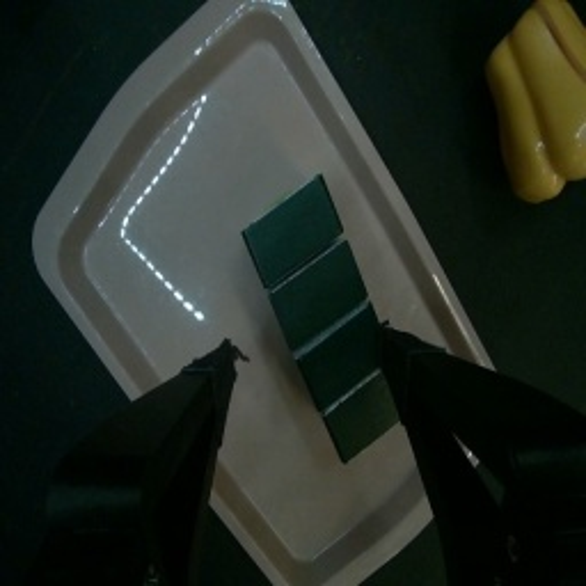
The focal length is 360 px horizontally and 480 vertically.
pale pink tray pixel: (138, 252)
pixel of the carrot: Can't see any carrot.
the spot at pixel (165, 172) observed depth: 179mm.
